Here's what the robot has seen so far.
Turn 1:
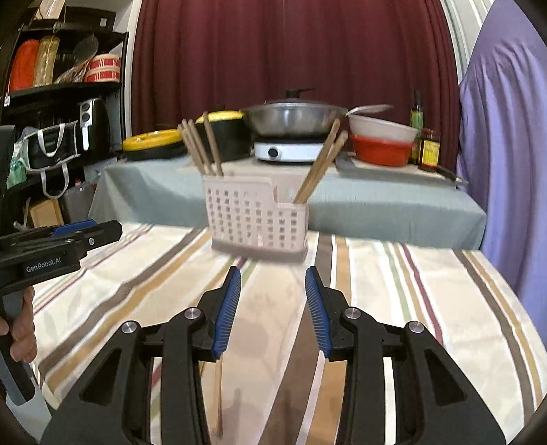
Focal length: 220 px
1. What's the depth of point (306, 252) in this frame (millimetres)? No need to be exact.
It's about 401 mm away.
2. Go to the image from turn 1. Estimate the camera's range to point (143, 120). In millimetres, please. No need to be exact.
It's roughly 1025 mm from the lens.
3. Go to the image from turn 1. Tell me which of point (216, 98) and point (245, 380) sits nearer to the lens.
Pretty sure it's point (245, 380).
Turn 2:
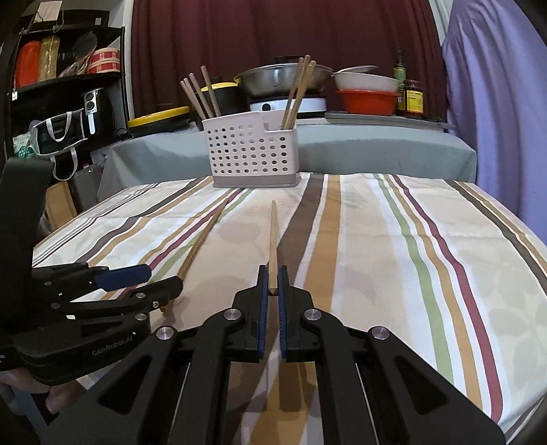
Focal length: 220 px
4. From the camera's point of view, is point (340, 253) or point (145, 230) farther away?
Point (145, 230) sits farther back.
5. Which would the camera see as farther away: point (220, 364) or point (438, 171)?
Farther: point (438, 171)
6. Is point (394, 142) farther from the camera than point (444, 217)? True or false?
True
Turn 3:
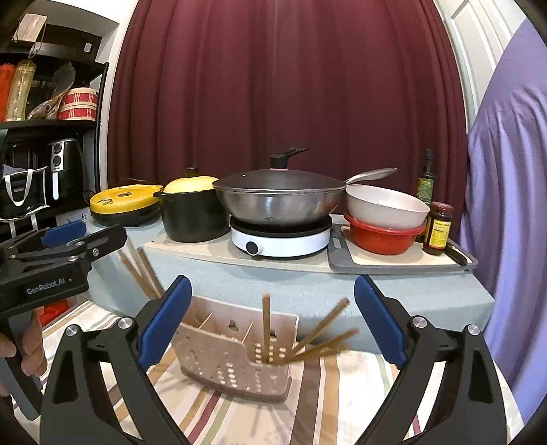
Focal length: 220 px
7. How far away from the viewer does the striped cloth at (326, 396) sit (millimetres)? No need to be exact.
251 mm from the camera.
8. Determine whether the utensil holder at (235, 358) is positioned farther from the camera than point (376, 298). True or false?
True
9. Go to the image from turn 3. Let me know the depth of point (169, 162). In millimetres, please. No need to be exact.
Roughly 940 mm from the viewpoint.
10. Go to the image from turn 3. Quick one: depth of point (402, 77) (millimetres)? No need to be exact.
Somewhere near 635 mm.
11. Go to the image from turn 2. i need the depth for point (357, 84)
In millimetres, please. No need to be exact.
The depth is 496 mm.
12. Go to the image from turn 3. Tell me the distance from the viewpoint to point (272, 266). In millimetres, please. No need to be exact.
I'd estimate 473 mm.
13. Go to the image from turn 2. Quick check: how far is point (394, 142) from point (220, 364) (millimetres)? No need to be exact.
Looks like 552 mm.
